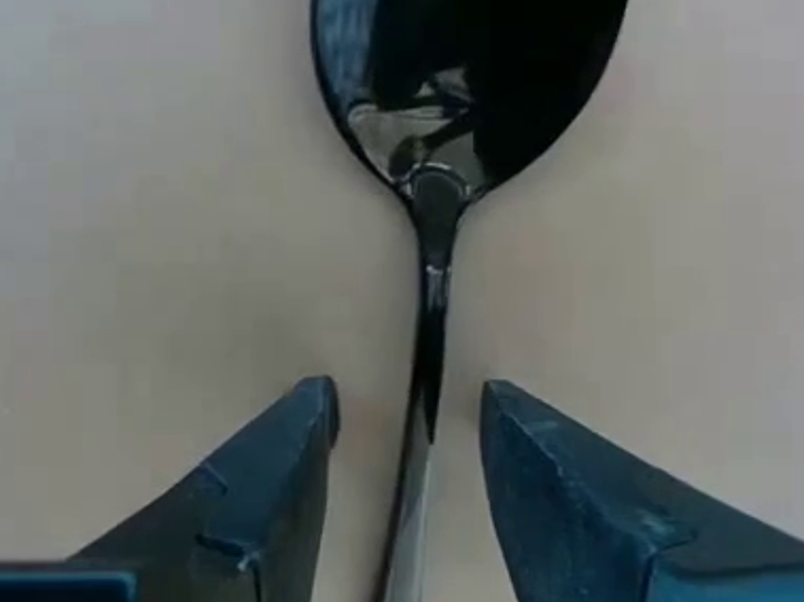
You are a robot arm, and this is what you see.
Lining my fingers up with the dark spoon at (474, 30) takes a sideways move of 5 mm right.
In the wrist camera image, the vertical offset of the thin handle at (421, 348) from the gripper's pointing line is 13 mm up.
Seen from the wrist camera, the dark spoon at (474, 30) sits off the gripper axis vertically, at 58 mm up.
